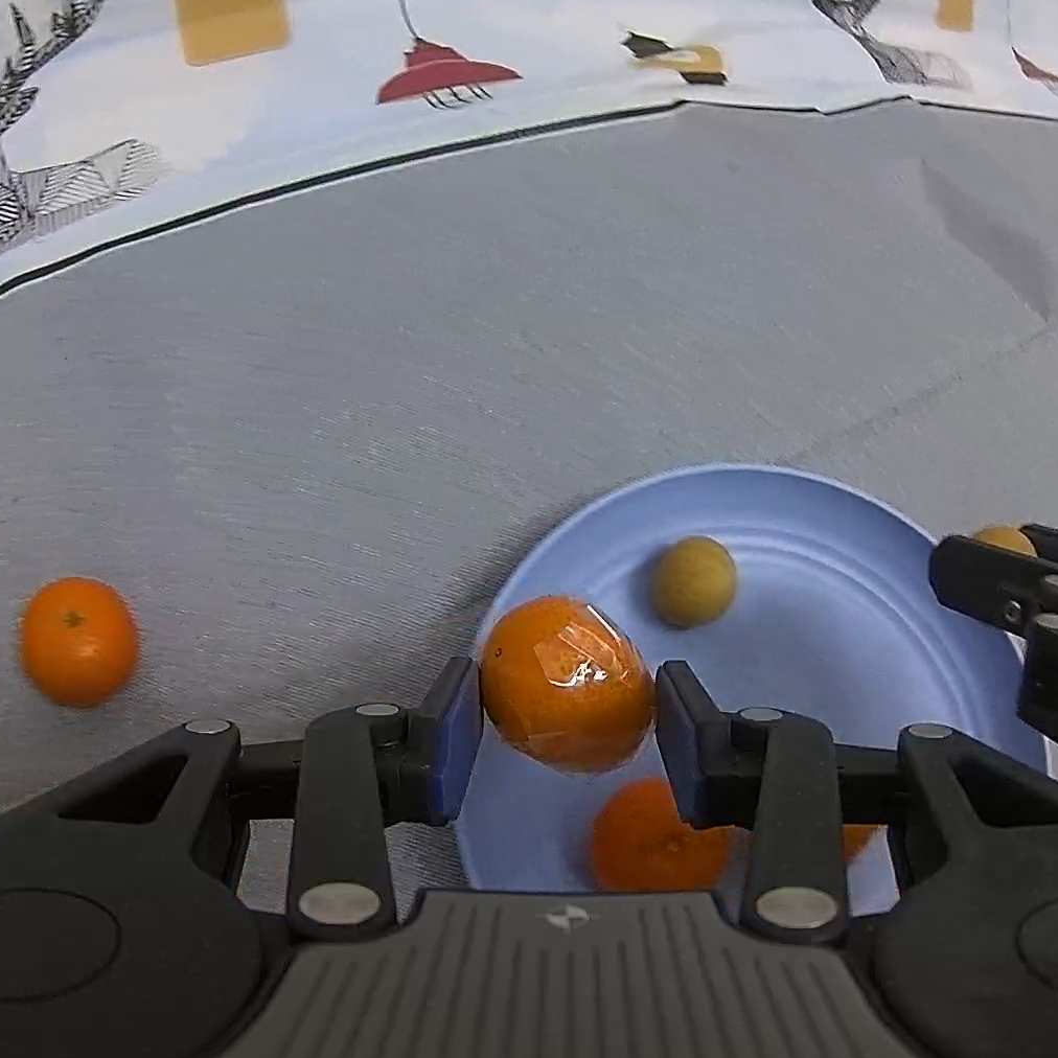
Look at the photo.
If a robot sorting these two by position mixed up its rule and ordered them left-to-right instead of right-to-left, which comes first, the small yellow fruit at column 695, row 581 or the orange at column 79, row 642? the orange
Suppose the picture is rotated 270 degrees clockwise. Is the small yellow fruit at column 695, row 581 then in the top or bottom half? top
